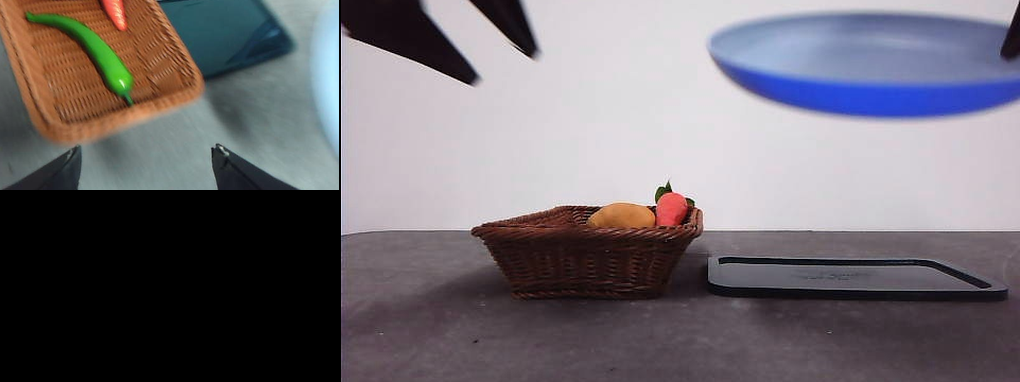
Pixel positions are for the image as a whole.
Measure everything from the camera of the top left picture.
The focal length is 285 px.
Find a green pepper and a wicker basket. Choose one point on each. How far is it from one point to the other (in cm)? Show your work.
Green pepper: at (94, 53), depth: about 34.5 cm
Wicker basket: at (24, 80), depth: about 27.6 cm
Offset in the image plane: about 6.5 cm
Depth offset = 34.5 - 27.6 = 6.9 cm
Straight-line distance = sqrt(offset in the image plane^2 + depth offset^2) = sqrt(6.5^2 + 6.9^2) = 9.5 cm
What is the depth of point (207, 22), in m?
0.486
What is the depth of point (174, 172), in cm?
34.1
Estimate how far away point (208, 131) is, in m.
0.382
